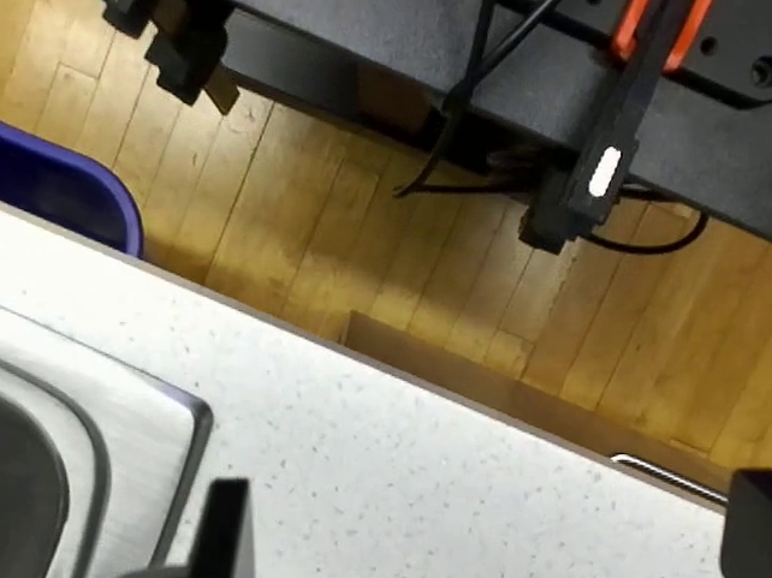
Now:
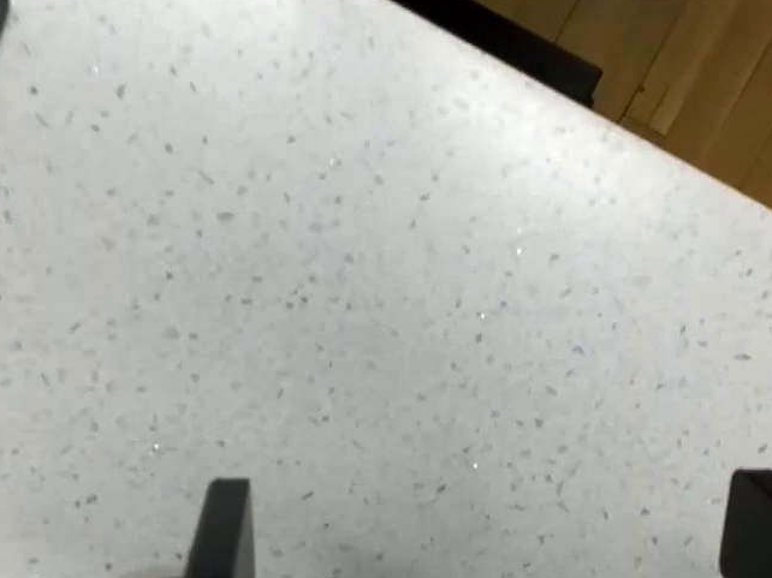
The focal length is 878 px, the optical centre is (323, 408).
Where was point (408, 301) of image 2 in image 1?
[469, 576]
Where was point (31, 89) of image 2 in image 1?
[229, 465]
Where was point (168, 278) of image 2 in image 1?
[317, 570]
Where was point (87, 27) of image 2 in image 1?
[261, 427]
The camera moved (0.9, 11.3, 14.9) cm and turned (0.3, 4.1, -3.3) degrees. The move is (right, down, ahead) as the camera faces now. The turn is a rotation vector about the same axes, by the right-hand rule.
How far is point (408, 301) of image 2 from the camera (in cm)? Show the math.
In image 1: (469, 576)
Lens distortion: small
Corrected for the turn = (469, 576) rotated by (-0.3, -4.1, 3.3) degrees = (395, 586)
Shift in y = 586 - 301 = 285 px
Pixels from centre = 586 - 408 = 178 px
Depth = (focal length * move down - pixels from centre * move ahead) / shift = (878 * 11.3 - 178 * 14.9) / 285 = (9921.4 - 2652.2) / 285 = 7269.2 / 285 = 25.5 cm
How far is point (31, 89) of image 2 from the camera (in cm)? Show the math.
In image 1: (229, 465)
Lens distortion: small
Corrected for the turn = (229, 465) rotated by (-0.3, -4.1, 3.3) degrees = (162, 463)
Shift in y = 463 - 89 = 374 px
Pixels from centre = 463 - 408 = 55 px
Depth = (focal length * move down - pixels from centre * move ahead) / shift = (878 * 11.3 - 55 * 14.9) / 374 = (9921.4 - 819.5) / 374 = 9101.9 / 374 = 24.3 cm
